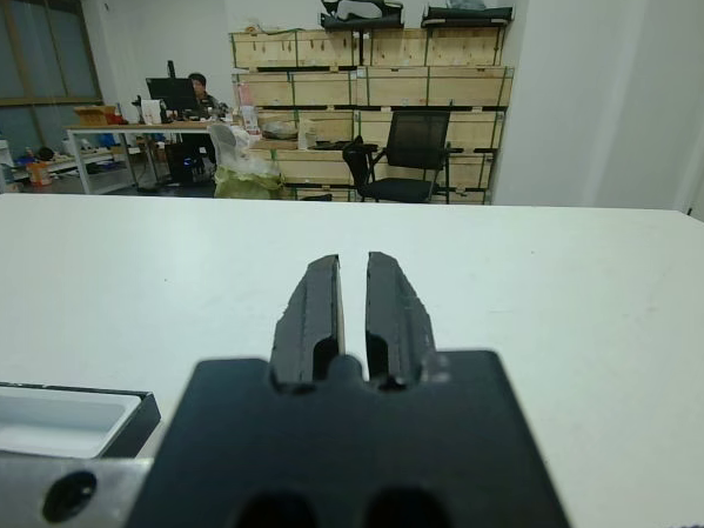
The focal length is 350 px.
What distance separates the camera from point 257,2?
2881 mm

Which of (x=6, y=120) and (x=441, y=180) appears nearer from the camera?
(x=441, y=180)

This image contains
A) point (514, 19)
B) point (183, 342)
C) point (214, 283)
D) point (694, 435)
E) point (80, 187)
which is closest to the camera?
point (694, 435)

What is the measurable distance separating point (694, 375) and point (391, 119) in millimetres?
2392

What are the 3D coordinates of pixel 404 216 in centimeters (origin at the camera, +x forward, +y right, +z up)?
(59.1, 8.9, 7.9)

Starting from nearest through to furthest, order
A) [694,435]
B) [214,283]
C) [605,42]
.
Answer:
[694,435], [214,283], [605,42]

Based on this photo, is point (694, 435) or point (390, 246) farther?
point (390, 246)

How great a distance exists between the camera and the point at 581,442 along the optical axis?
0.20 meters

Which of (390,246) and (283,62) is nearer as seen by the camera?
(390,246)

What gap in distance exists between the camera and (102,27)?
428.3cm

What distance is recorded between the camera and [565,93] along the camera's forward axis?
6.430 feet

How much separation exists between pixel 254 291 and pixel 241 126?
107.36 inches

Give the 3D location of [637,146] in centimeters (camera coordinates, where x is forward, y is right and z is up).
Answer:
(190.5, 157.2, 64.7)

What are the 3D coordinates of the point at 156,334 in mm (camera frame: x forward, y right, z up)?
(292, -164, -59)

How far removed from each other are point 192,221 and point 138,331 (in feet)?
1.02

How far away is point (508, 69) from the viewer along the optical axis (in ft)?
7.66

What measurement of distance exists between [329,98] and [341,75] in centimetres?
17.2

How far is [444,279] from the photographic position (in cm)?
38.3

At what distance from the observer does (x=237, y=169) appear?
8.299ft

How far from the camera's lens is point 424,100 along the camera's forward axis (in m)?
2.56

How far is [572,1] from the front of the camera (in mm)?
1820

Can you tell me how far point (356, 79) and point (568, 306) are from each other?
2664 mm

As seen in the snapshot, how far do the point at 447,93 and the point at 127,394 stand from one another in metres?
2.76
